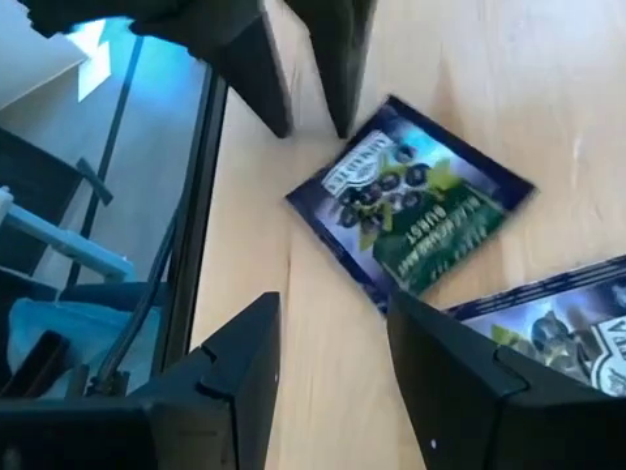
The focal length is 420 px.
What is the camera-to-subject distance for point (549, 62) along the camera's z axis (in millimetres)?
163

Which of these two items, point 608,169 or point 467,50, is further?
point 467,50

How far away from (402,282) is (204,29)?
0.397 ft

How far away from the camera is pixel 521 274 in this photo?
139 millimetres

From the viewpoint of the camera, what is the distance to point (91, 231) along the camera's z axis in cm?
148.7

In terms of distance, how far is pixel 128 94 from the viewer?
182.5 cm

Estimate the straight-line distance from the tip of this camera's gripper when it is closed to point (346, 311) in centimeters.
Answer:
5.8

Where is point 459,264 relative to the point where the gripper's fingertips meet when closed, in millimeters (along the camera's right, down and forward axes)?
(44, -9, 38)

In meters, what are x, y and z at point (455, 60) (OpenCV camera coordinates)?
(0.063, -0.076, 0.186)

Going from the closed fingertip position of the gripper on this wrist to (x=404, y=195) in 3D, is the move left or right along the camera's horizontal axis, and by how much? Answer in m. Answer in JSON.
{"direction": "right", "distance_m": 0.028}

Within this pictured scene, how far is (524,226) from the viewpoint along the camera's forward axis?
0.477 feet

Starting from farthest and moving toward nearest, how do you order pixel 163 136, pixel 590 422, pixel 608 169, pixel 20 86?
pixel 20 86, pixel 163 136, pixel 608 169, pixel 590 422

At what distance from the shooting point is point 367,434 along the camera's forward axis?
14.4 cm

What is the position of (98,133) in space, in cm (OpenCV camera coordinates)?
(-91.1, -42.9, 174.7)

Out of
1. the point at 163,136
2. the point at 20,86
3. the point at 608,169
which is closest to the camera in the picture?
the point at 608,169

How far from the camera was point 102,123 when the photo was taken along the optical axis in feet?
5.801

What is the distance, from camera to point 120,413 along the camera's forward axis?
0.109ft

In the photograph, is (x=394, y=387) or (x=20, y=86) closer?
(x=394, y=387)

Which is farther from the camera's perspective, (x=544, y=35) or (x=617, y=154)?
(x=544, y=35)

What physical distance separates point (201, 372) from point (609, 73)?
0.168m

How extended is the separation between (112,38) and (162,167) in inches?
44.16

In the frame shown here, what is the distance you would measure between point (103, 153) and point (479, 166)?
1787 millimetres

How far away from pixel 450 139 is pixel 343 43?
54mm

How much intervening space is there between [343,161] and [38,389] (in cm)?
42.7

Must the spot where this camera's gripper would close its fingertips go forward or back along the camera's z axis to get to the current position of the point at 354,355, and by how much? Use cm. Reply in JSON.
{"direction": "forward", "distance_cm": 4.8}

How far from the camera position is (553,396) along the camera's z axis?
0.057 metres

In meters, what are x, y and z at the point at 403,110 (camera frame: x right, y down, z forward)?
(0.038, -0.052, 0.177)
